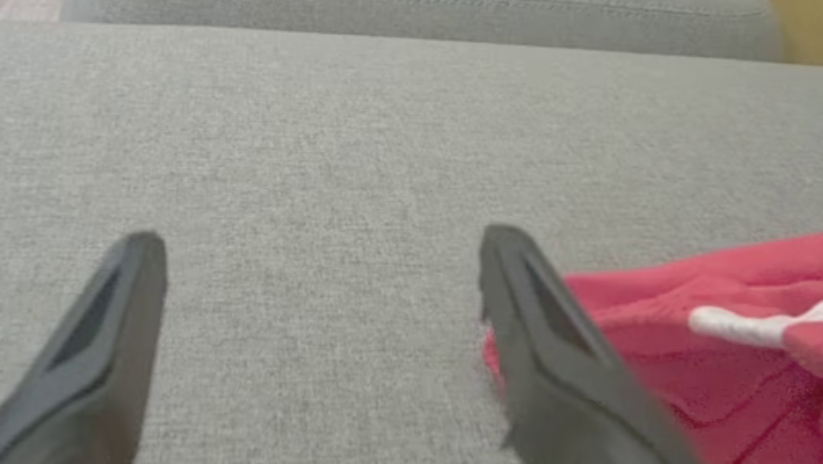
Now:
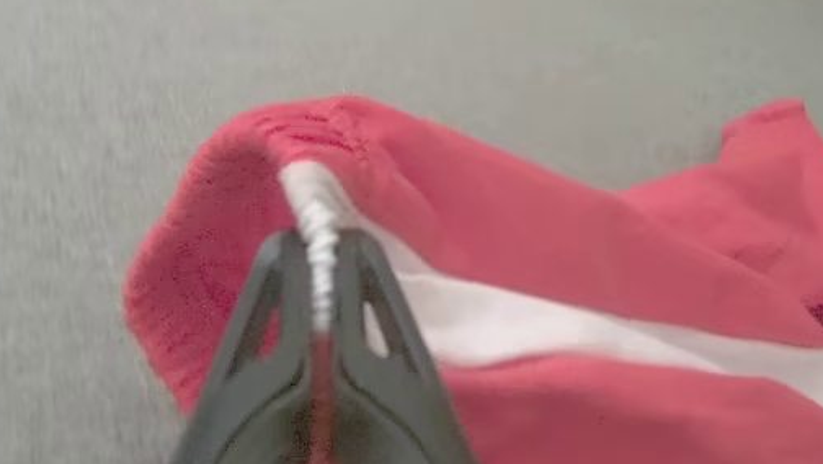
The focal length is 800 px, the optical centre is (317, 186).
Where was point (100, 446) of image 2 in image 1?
[415, 447]
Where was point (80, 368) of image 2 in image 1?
[395, 383]
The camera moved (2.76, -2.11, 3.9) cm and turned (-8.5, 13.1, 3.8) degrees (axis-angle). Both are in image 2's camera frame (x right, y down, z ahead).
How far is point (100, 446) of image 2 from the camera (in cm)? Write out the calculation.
Match in image 1: (415, 447)
Lens distortion: small
With the camera's turn undone = (415, 447) rotated by (8.5, -13.1, -3.8) degrees = (243, 319)
Parallax in x = 243 − 100 = 143 px
Pixels from centre = 243 − 317 = -74 px
Depth = (focal length × move right − pixels from centre × move ahead) ÷ parallax = (800 × 2.76 − (-74) × 3.9) ÷ 143 = (2208 − (-288.6)) ÷ 143 = 2496.6 ÷ 143 = 17.5 cm
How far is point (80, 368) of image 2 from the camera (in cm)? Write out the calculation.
Match in image 1: (395, 383)
Lens distortion: small
With the camera's turn undone = (395, 383) rotated by (8.5, -13.1, -3.8) degrees = (220, 261)
Parallax in x = 220 − 80 = 140 px
Pixels from centre = 220 − 317 = -97 px
Depth = (focal length × move right − pixels from centre × move ahead) ÷ parallax = (800 × 2.76 − (-97) × 3.9) ÷ 140 = (2208 − (-378.3)) ÷ 140 = 2586.3 ÷ 140 = 18.5 cm
